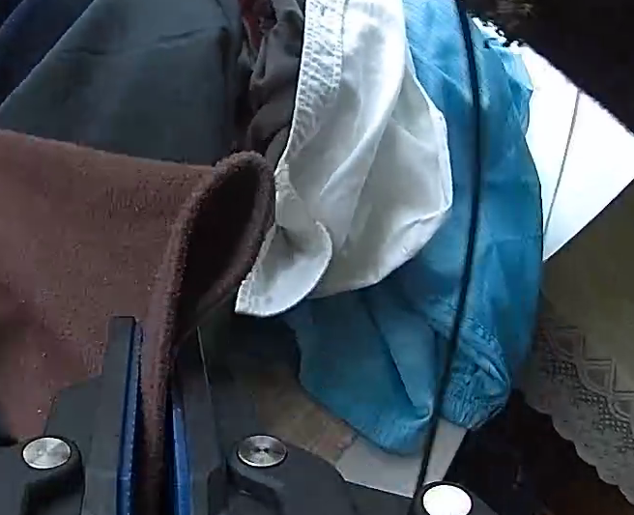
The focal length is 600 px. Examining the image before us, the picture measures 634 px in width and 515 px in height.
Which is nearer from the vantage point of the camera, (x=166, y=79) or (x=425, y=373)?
(x=166, y=79)

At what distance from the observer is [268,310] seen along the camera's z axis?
0.283 meters

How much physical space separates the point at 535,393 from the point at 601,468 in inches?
8.53

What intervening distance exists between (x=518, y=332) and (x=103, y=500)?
1.342 ft

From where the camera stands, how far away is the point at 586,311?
82.1 centimetres

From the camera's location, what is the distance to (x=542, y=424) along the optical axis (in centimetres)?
91.9

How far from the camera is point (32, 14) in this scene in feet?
0.837

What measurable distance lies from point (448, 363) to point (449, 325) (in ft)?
0.083

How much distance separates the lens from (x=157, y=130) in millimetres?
254

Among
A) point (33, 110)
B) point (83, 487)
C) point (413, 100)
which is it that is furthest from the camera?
point (413, 100)

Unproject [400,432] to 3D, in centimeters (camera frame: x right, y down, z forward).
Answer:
(5.7, 11.0, 36.4)

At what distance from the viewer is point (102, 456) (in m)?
0.086

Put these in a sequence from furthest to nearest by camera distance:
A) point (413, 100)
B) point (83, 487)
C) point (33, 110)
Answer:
1. point (413, 100)
2. point (33, 110)
3. point (83, 487)

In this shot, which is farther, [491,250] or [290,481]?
[491,250]

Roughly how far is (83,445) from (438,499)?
2.19 inches

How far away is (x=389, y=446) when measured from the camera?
360mm

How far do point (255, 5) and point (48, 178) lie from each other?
19.3cm

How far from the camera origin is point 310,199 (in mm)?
290

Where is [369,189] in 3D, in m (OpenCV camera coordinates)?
(0.029, -0.035, 0.317)

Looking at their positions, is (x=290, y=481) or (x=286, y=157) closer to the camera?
(x=290, y=481)

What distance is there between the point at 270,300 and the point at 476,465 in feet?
1.991

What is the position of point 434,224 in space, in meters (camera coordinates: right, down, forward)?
(0.068, -0.017, 0.336)

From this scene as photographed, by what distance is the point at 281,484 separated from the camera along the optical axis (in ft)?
0.271
